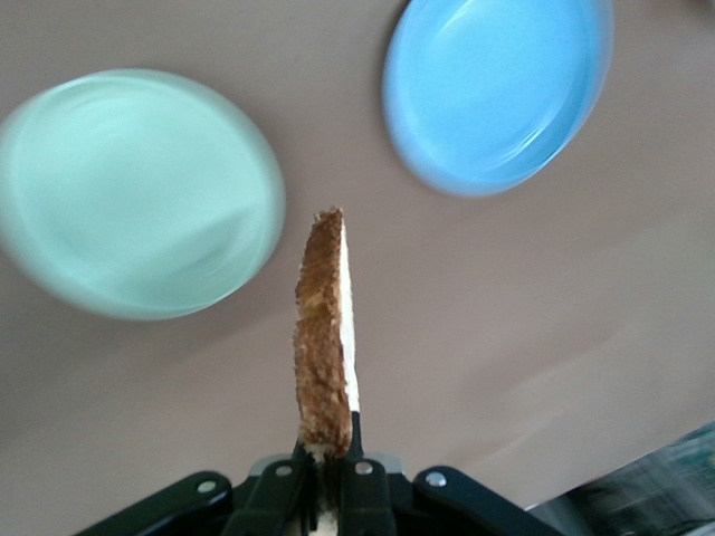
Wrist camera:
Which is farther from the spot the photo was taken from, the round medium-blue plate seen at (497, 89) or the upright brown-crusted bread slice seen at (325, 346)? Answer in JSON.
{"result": "round medium-blue plate"}
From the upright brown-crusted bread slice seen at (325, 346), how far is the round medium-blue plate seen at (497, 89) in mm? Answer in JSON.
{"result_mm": 353}
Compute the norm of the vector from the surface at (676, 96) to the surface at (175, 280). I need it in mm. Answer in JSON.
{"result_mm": 540}
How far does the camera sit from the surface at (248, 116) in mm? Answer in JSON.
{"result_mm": 355}
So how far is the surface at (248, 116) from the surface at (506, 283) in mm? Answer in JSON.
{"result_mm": 336}
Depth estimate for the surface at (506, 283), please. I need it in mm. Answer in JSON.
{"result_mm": 508}
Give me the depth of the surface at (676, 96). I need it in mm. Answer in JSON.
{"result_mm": 452}
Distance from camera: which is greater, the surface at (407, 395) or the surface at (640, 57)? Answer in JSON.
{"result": "surface at (407, 395)"}
